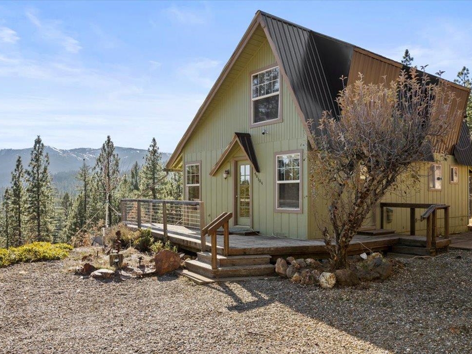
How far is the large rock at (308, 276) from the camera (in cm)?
647.3
